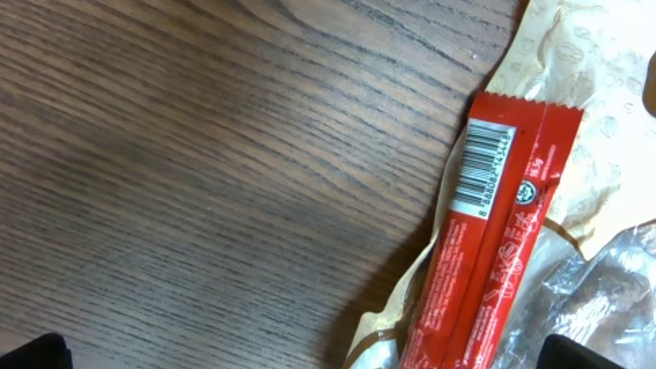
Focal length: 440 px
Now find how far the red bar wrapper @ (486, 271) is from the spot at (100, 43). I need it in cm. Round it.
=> 15
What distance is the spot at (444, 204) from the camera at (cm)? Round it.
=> 17
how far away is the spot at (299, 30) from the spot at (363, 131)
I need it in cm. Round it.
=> 4
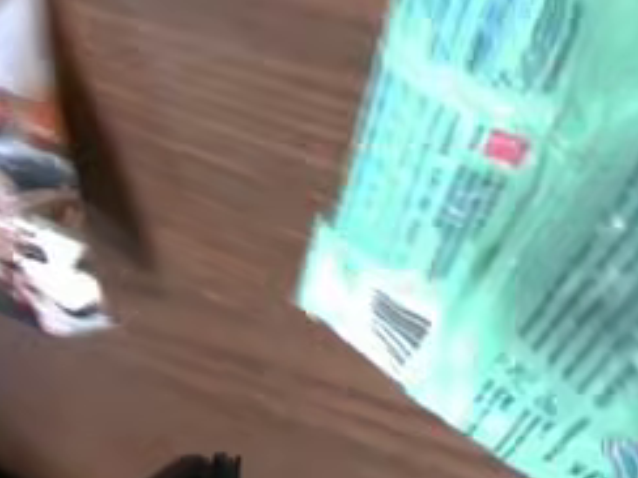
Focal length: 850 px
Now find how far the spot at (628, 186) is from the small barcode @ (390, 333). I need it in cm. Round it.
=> 7
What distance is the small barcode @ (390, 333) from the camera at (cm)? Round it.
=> 16
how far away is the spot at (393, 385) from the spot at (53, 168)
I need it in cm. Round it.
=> 9
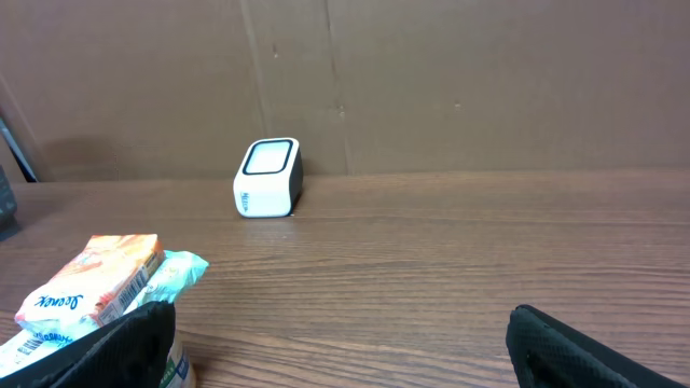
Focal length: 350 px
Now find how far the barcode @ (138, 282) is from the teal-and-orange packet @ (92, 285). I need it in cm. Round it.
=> 3
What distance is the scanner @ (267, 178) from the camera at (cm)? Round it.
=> 52
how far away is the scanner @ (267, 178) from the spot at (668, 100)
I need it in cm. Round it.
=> 58
